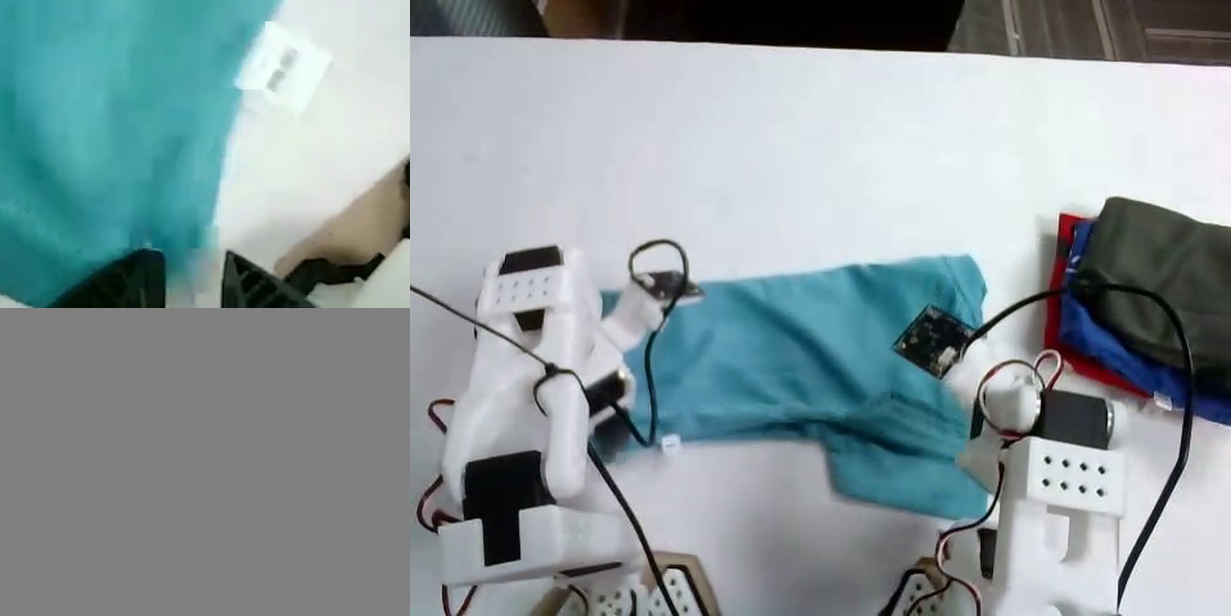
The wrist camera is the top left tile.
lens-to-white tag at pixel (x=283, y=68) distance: 153 mm
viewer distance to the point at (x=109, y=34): 131 mm
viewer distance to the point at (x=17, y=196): 142 mm
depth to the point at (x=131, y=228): 156 mm
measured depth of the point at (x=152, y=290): 127 mm
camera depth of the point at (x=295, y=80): 157 mm
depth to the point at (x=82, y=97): 134 mm
